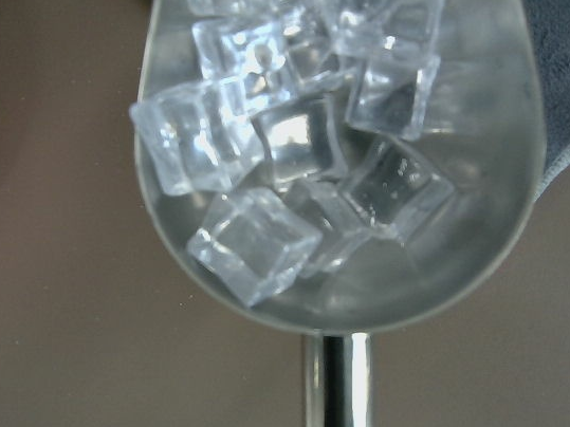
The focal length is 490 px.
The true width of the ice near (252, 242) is 0.034 metres.
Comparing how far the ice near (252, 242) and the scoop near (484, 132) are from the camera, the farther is the scoop.
